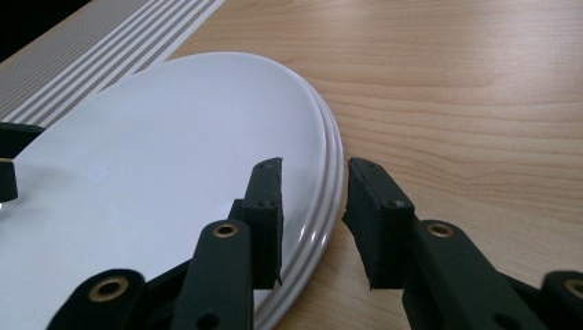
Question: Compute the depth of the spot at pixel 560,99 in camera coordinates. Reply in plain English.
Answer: Estimated at 14.4 centimetres.

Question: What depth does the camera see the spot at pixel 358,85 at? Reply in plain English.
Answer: Close to 18.9 centimetres.

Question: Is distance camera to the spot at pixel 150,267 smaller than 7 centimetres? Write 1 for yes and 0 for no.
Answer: 0

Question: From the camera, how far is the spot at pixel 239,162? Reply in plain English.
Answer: Estimated at 16.7 centimetres.

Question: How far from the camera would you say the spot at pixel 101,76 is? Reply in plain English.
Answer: 30.5 centimetres from the camera.

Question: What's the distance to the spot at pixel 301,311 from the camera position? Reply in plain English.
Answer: About 11.8 centimetres.

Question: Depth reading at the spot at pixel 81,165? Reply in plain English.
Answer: 19.4 centimetres from the camera.

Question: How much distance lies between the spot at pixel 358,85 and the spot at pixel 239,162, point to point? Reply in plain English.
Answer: My estimate is 8.9 centimetres.

